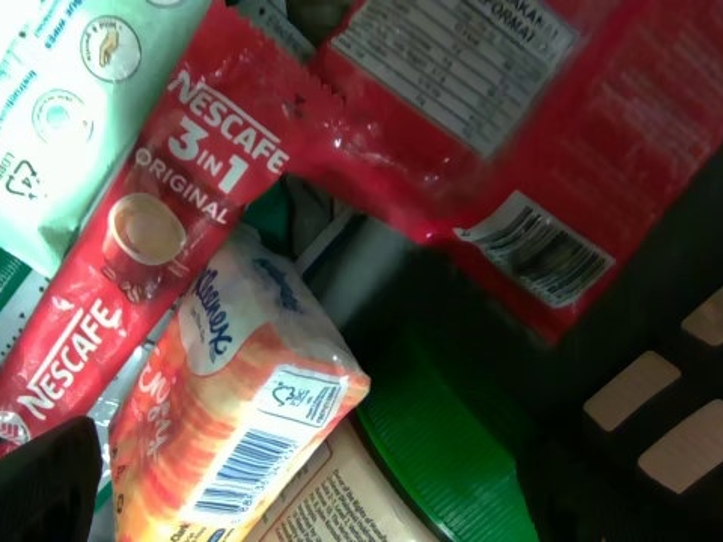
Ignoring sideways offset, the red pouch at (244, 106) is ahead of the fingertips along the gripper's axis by 4.0 cm.
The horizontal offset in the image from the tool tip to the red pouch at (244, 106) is 1.2 cm to the left.
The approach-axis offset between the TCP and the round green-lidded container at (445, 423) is 1.0 cm.
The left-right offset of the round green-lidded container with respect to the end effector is 3.1 cm to the right.
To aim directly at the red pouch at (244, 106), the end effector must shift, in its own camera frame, up.
